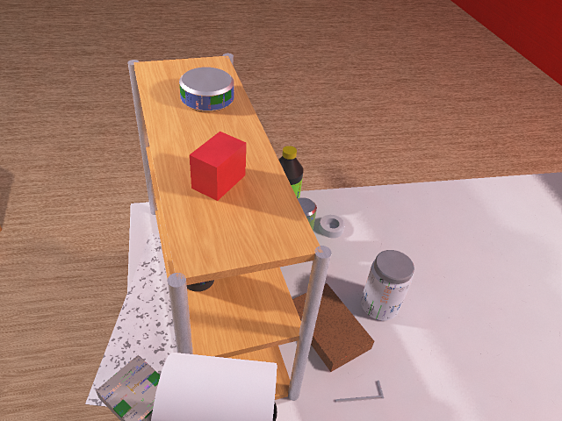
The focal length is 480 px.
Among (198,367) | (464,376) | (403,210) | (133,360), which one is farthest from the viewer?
(403,210)

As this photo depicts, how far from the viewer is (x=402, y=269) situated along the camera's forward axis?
2.831 feet

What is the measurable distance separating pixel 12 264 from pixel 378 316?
1408 mm

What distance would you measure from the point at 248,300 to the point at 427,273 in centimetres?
47.7

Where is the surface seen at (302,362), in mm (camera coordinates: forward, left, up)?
(721, -32, -226)

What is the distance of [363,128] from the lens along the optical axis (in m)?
2.54

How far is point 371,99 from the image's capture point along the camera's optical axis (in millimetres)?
2762

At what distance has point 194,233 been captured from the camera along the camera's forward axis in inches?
22.34

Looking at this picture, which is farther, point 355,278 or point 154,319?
point 355,278

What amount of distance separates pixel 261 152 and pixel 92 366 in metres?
1.12

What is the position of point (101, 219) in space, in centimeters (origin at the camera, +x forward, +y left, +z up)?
(193.0, 71.5, -3.7)

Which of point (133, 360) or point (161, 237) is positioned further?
point (161, 237)

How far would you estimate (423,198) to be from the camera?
1.21m

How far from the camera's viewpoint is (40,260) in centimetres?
176.0

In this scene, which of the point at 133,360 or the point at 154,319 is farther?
the point at 154,319

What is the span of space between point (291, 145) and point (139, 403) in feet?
5.80

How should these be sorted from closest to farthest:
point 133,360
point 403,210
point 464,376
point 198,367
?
point 198,367 → point 133,360 → point 464,376 → point 403,210

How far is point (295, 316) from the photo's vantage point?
705mm

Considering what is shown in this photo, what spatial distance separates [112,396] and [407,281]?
0.52m

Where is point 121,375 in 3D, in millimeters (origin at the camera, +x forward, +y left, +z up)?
(786, 258, -268)

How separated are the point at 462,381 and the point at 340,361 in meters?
0.22

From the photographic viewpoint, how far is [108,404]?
757mm

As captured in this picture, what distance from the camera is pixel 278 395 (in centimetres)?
80.0
